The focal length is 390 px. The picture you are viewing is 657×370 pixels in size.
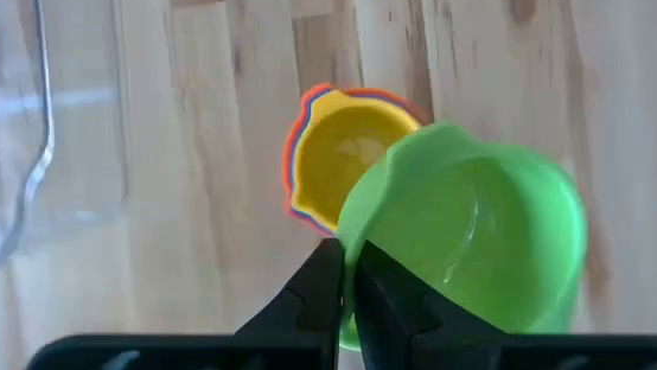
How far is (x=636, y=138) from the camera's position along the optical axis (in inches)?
10.25

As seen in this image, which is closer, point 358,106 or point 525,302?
point 525,302

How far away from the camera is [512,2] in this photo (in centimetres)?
26.0

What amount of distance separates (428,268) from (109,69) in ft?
0.84

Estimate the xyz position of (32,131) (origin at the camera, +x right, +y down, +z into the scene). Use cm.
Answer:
(-21.3, -3.9, 26.6)

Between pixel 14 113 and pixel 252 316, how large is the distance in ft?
0.74

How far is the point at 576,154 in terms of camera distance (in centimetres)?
26.1

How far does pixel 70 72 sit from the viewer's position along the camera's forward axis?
265mm

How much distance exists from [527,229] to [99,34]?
0.29m

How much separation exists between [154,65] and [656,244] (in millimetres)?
362

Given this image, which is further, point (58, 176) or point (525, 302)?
point (58, 176)

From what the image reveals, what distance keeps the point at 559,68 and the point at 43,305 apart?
397 mm

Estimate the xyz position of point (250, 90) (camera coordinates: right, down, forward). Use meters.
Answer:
(-0.054, -0.065, 0.264)

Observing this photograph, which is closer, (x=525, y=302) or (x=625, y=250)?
(x=525, y=302)

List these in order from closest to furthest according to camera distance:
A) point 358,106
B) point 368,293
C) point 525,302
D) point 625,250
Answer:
1. point 368,293
2. point 525,302
3. point 358,106
4. point 625,250

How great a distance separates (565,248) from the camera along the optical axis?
0.405 ft

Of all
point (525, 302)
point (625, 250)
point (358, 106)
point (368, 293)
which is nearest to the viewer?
point (368, 293)

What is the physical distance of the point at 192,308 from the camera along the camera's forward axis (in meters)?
0.27

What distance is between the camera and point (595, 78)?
26.0 centimetres

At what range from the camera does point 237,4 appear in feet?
0.86

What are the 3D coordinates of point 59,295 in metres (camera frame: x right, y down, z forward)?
(-0.196, 0.081, 0.268)

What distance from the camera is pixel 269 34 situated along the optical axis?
26.3 cm

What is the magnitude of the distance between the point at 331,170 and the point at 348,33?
107 millimetres
